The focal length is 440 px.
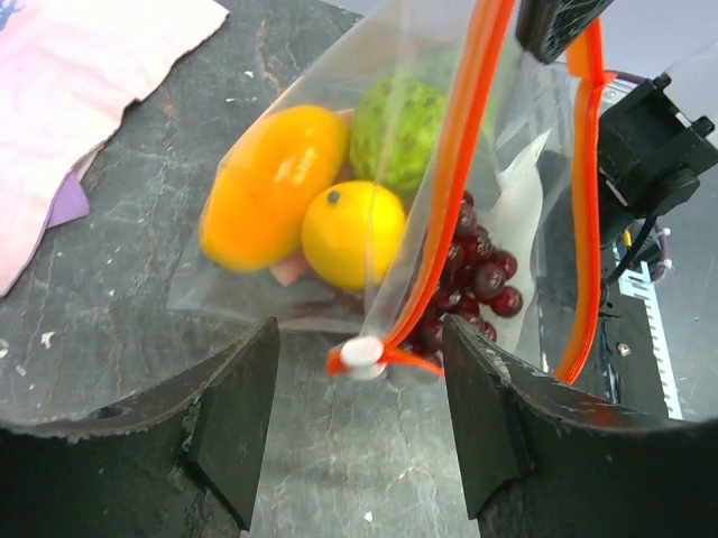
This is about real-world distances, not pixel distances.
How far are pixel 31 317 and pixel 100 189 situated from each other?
111 millimetres

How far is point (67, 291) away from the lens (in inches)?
11.57

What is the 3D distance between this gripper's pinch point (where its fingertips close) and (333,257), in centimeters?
8.6

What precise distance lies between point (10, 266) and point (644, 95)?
467mm

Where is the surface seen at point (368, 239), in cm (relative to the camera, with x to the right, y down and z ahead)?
(0.1, -1.5, 22.3)

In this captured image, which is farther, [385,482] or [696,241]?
[696,241]

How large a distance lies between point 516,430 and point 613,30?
67.1 centimetres

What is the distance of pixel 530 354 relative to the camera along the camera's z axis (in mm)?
359

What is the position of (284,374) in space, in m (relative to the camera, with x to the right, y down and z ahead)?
(-0.056, 0.074, 0.302)

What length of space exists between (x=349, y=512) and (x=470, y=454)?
0.632 feet

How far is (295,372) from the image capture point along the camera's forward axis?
304mm

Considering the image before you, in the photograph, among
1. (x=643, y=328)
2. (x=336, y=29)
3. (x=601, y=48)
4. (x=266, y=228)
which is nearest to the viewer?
(x=601, y=48)

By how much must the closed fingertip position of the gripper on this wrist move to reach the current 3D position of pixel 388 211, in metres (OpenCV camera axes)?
(0.014, -0.048, 0.076)

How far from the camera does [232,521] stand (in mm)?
96

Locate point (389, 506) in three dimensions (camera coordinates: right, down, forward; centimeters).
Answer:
(1.5, 15.1, 27.5)

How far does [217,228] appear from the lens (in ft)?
0.86

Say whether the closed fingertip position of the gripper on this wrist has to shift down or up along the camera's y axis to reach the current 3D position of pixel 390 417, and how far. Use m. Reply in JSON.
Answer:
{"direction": "down", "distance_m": 0.085}

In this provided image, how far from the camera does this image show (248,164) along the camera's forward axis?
0.852ft

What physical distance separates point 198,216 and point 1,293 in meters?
0.14

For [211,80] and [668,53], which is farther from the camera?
[668,53]

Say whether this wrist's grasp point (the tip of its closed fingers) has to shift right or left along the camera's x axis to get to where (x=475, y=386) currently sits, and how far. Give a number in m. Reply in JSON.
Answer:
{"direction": "right", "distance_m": 0.028}

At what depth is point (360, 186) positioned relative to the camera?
0.756ft

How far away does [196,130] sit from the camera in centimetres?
39.5

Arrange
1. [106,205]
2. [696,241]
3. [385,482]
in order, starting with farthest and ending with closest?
1. [696,241]
2. [106,205]
3. [385,482]

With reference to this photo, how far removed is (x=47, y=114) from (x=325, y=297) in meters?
0.27

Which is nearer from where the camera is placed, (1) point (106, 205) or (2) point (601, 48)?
(2) point (601, 48)

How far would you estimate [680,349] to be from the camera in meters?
0.40
